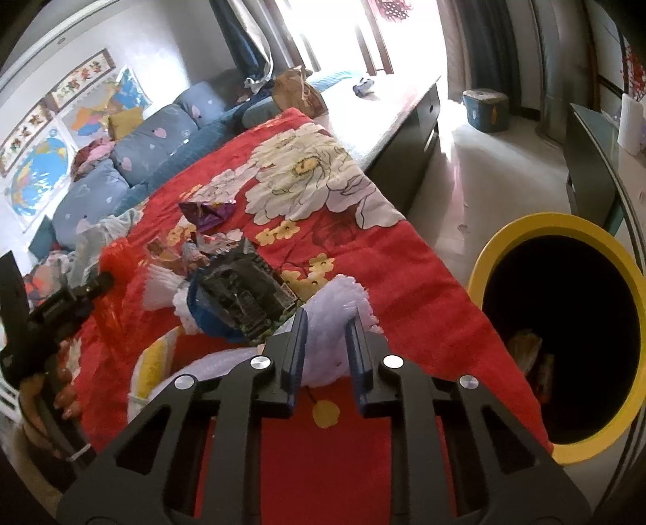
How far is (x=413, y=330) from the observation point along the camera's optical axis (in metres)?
0.136

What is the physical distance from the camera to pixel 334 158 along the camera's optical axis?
11.71 inches

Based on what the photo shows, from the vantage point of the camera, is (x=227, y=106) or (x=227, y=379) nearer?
(x=227, y=379)

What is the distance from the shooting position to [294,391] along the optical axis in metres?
0.071

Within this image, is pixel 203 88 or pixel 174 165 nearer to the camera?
pixel 174 165

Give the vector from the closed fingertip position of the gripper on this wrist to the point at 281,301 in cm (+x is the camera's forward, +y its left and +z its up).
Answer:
(2.9, 2.8, 0.8)

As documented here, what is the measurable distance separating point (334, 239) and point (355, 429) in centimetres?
14.8

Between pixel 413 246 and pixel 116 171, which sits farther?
pixel 116 171

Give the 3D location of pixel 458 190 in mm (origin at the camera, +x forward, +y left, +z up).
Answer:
(1001, -629, 309)

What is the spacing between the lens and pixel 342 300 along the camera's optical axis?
0.110 meters

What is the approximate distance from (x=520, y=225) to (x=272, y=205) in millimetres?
290

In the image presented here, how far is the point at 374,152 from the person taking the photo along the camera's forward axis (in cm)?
59.9

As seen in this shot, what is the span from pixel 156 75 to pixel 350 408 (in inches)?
136.32

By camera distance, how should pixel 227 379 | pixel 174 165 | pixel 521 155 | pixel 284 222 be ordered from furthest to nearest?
1. pixel 174 165
2. pixel 521 155
3. pixel 284 222
4. pixel 227 379

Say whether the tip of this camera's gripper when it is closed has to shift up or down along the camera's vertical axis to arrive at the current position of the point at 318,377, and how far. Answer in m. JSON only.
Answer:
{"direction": "down", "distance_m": 0.027}

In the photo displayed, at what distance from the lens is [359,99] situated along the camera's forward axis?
0.973 m

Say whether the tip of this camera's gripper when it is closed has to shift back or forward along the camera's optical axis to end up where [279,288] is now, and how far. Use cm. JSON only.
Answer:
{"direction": "forward", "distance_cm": 2.9}

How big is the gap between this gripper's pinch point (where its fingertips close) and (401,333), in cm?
4.7

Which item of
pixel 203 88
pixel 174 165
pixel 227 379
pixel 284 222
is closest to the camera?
pixel 227 379

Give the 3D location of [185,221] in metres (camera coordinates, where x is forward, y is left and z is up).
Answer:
(0.358, 0.222, 0.059)

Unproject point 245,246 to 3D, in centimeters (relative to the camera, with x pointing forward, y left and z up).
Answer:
(16.0, 5.1, 0.7)

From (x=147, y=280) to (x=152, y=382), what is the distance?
137mm

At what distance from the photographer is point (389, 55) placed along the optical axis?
1716mm

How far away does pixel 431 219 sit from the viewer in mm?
952

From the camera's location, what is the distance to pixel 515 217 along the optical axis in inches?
31.22

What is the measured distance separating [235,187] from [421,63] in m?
2.462

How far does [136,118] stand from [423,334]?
3138mm
